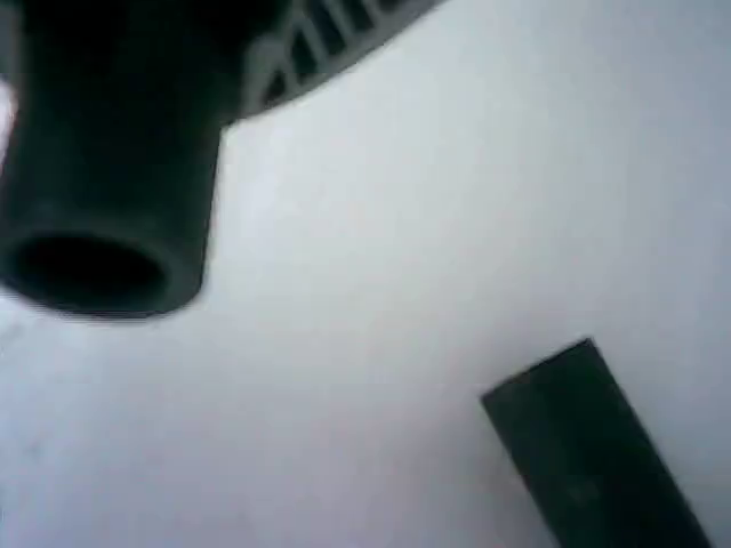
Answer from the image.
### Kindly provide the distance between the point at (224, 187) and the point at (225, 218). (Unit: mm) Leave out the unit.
11

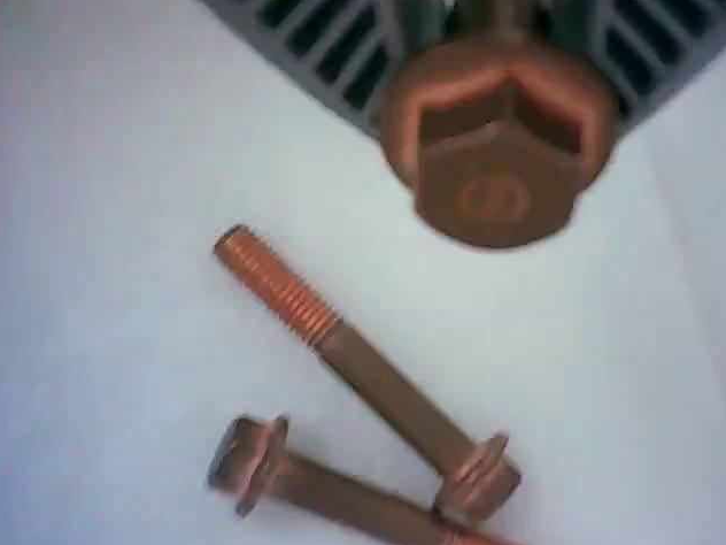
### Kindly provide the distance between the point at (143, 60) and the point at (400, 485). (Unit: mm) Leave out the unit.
224

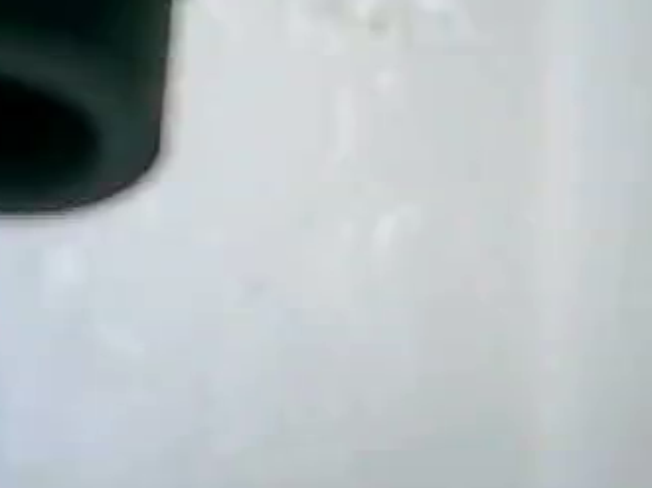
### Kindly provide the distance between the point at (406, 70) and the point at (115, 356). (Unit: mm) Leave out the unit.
105

